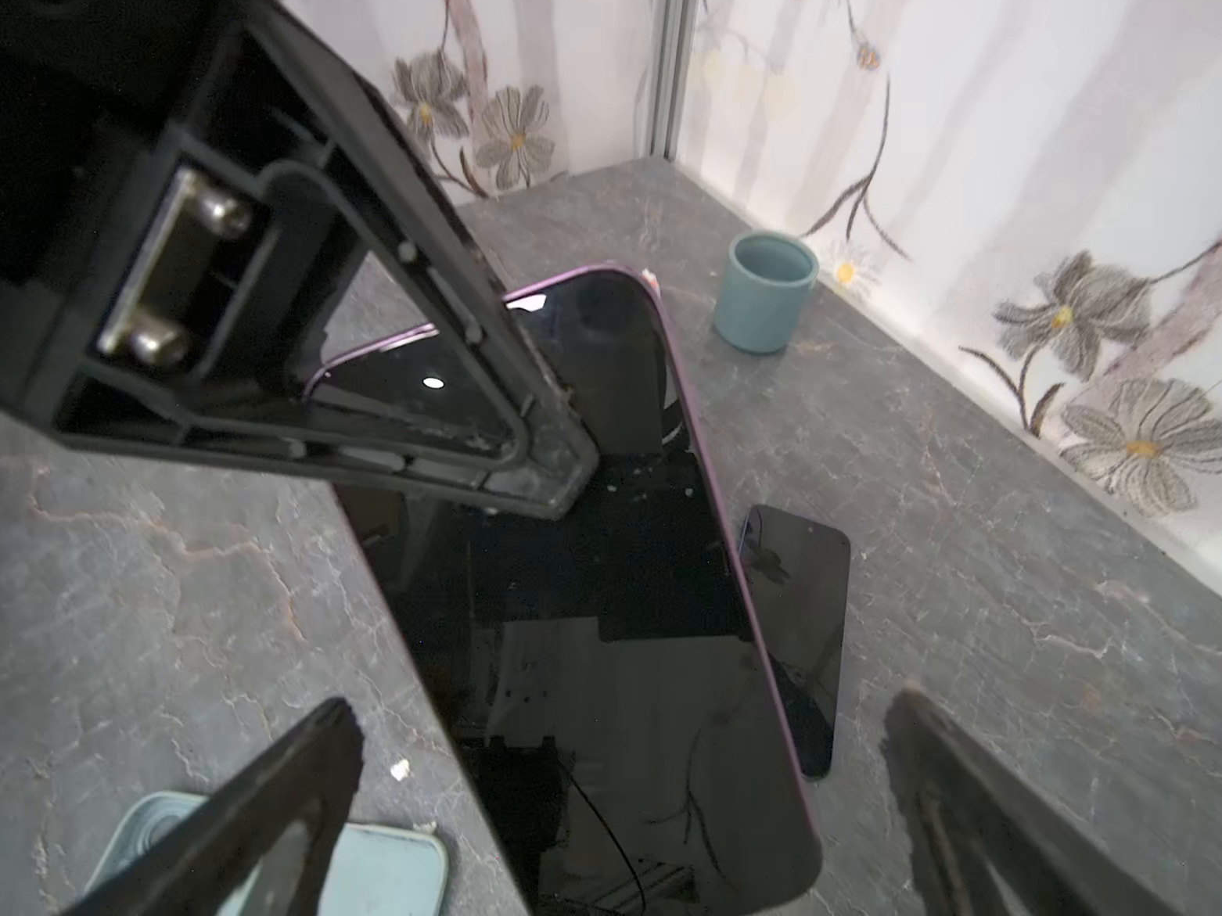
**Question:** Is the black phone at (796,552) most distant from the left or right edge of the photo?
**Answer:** left

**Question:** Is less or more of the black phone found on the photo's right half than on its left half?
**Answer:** more

